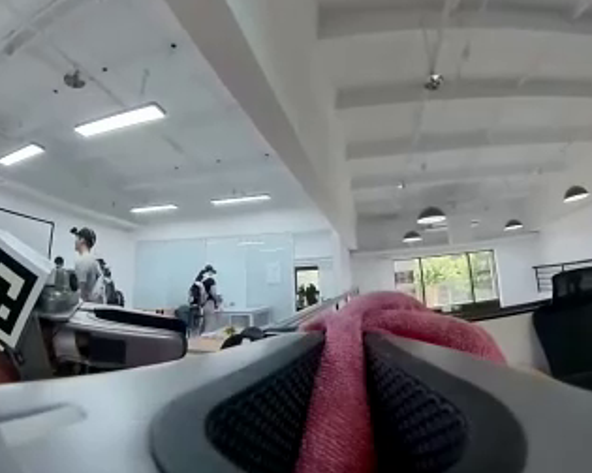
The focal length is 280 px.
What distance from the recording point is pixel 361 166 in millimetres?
5271

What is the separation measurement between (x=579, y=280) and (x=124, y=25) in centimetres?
410.6

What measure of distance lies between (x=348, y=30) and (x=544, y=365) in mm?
3007

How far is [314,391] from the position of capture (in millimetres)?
103

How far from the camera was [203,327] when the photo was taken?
486.8 centimetres

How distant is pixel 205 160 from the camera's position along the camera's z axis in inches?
209.11

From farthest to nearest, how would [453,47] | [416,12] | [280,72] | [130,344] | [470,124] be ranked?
[470,124] > [453,47] > [416,12] > [280,72] > [130,344]

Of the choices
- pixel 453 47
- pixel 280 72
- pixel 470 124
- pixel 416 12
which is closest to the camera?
pixel 280 72

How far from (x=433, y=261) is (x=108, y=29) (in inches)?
272.72

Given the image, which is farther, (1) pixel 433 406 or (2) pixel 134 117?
(2) pixel 134 117

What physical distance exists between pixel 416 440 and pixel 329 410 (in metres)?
0.032

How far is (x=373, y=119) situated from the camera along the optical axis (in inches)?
157.14

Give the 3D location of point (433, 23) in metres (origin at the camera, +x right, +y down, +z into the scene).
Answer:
(1.262, -2.059, 2.057)

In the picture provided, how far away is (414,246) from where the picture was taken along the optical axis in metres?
6.186

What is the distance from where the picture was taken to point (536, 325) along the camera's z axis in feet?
3.342

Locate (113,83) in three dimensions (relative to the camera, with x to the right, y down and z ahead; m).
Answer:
(-2.406, -1.847, 3.102)

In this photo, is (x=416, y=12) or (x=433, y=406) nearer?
(x=433, y=406)

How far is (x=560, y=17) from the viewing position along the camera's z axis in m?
1.632

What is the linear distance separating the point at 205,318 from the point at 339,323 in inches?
207.67

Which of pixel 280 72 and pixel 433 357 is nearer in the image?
pixel 433 357

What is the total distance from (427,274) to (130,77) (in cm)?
654.7

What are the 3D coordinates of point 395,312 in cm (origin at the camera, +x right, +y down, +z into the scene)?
(4.5, 3.6, 12.4)

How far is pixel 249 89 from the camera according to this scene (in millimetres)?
1304
